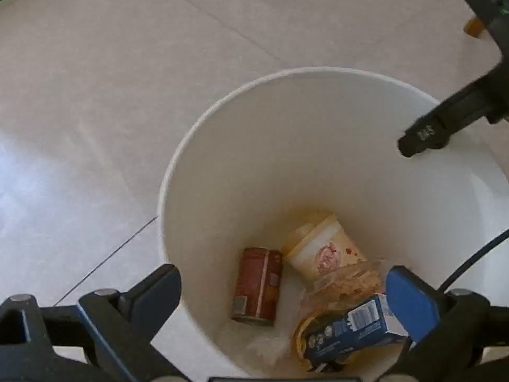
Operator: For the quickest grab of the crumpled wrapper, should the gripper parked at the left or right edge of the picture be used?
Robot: Right
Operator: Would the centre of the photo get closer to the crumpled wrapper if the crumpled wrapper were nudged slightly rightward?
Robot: No
